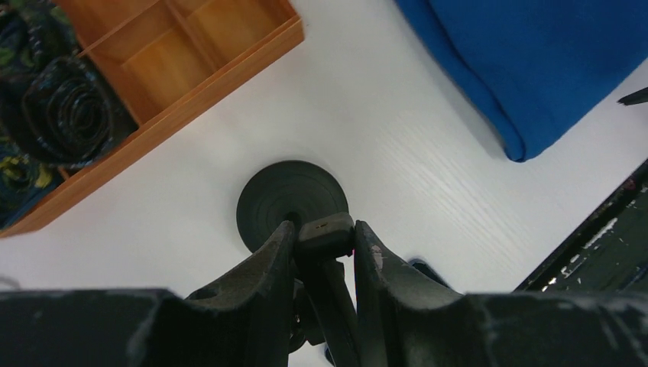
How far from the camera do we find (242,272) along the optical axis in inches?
3.44

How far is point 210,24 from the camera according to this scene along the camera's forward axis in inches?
13.15

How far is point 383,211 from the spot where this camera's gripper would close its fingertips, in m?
0.209

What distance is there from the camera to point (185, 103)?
295 mm

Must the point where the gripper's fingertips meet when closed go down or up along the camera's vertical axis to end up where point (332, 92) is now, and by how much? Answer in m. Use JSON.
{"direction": "up", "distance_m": 0.113}

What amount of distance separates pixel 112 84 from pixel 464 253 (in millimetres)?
381

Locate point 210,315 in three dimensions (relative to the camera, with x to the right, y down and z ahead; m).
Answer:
(-0.016, 0.017, 0.043)

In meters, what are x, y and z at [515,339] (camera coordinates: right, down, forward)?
(0.018, 0.015, 0.031)

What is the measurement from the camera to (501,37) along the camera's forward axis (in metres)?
0.320

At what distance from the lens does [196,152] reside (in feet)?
1.131

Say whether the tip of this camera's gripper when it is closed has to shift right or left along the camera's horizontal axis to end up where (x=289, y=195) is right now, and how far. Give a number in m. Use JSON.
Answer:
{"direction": "left", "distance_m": 0.038}

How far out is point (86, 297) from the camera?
0.034 m

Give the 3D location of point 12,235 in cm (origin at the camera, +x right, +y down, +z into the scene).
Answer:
(-30.4, 4.9, 31.5)

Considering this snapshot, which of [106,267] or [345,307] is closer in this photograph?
[345,307]

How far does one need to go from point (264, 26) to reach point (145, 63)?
0.421 feet

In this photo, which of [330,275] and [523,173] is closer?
[330,275]

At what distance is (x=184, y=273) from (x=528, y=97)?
0.388 metres

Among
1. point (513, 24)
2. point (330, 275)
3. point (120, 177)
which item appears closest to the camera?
point (330, 275)

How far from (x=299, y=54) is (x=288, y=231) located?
26.4cm

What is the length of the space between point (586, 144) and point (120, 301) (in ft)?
1.425

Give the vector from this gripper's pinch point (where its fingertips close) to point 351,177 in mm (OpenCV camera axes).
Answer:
(25, -26, 198)

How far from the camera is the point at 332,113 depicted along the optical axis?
34.4 cm

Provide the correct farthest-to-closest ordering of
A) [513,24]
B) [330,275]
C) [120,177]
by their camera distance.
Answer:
[120,177]
[513,24]
[330,275]

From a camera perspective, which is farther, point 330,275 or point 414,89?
point 414,89

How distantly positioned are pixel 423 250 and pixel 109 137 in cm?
31.5

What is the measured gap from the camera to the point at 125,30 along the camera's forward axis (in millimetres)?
298

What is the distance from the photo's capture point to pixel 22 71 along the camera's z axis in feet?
0.886
